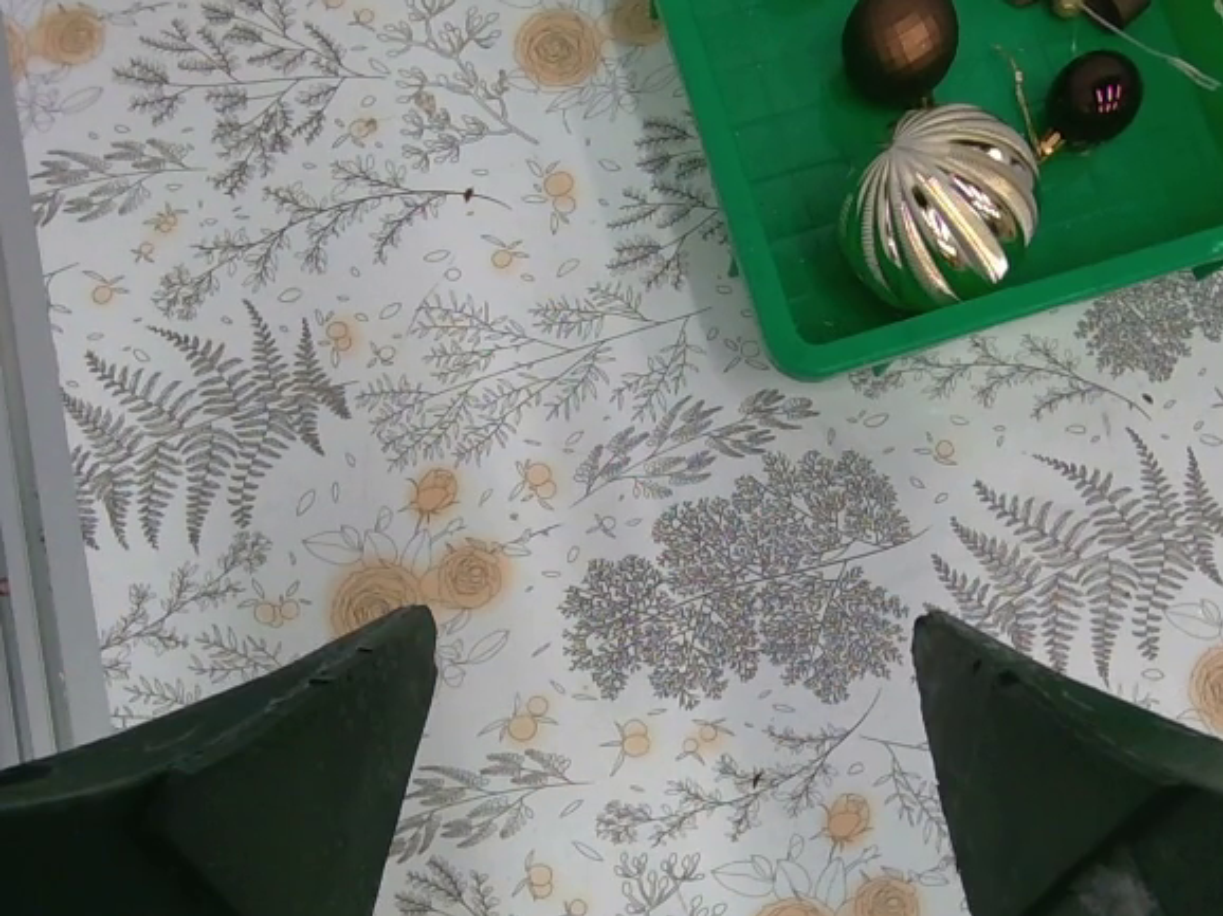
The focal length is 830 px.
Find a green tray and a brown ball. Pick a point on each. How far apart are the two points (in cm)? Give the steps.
Green tray: pixel (1215, 178), depth ≈ 36.1 cm
Brown ball: pixel (900, 43), depth ≈ 33.1 cm
Offset across the image ≈ 15.4 cm
Depth offset = 36.1 - 33.1 = 3.0 cm
Distance = √(offset across the image² + depth offset²) = √(15.4² + 3.0²) = 15.7 cm
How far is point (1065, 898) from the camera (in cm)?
9.0
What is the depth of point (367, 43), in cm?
37.3
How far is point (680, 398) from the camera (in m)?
0.358
